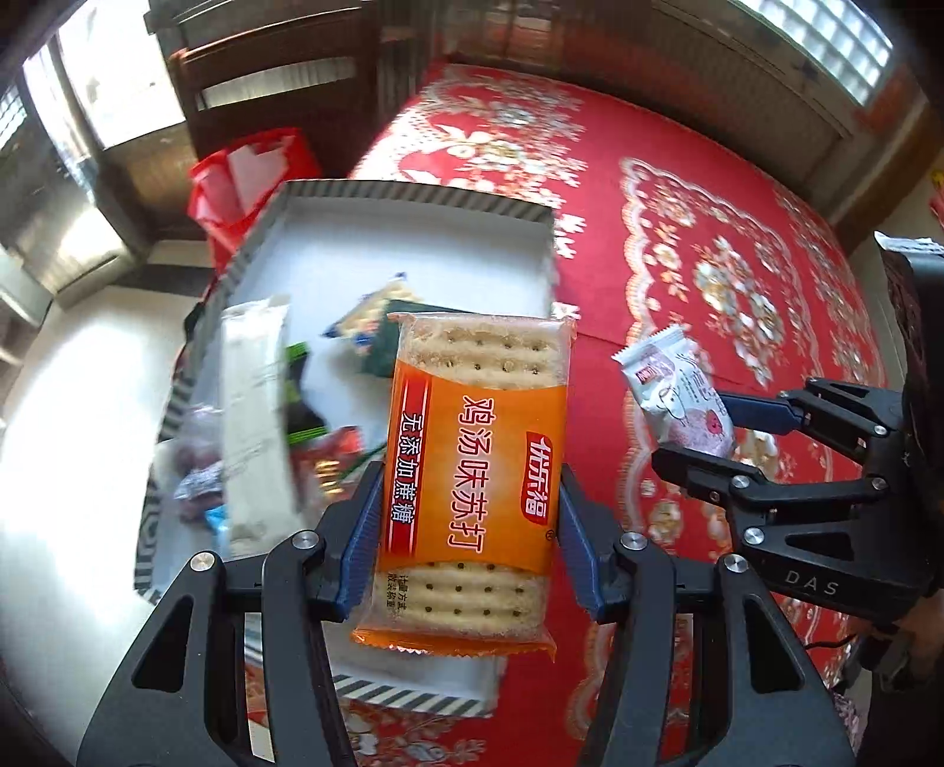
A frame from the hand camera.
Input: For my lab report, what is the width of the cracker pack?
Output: 0.053 metres
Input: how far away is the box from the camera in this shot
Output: 0.256 metres
